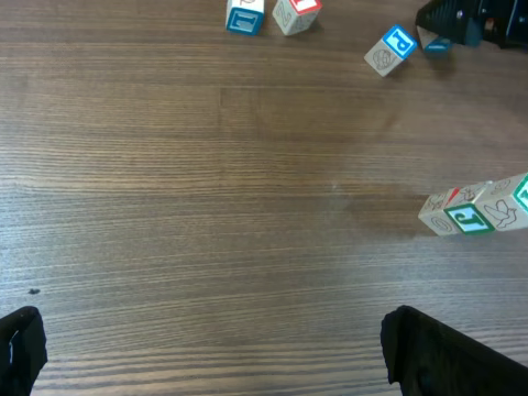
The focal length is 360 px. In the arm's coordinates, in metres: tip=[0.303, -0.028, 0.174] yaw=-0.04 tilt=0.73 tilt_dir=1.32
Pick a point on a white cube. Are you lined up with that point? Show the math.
White cube: at (296, 21)
Where the gripper would land if lowered vertically: (173, 304)
Error right in the picture ≈ 0.104 m
Error up in the picture ≈ 0.257 m
Picture right, in the arm's axes = (cos(yaw), sin(yaw)) = (cos(-0.04), sin(-0.04)) = (0.999, -0.040)
Picture up, in the arm's axes = (-sin(yaw), cos(yaw)) = (0.040, 0.999)
Move = error right × picture right + error up × picture up = 0.104 × (0.999, -0.040) + 0.257 × (0.040, 0.999) = (0.114, 0.253) m
Goal = tip + move = (0.303, -0.028) + (0.114, 0.253) = (0.417, 0.225) m
Length of the move = √(0.114² + 0.253²) = 0.277 m
Lined up (within 0.02 m)? 0.277 ≥ 0.02, so no
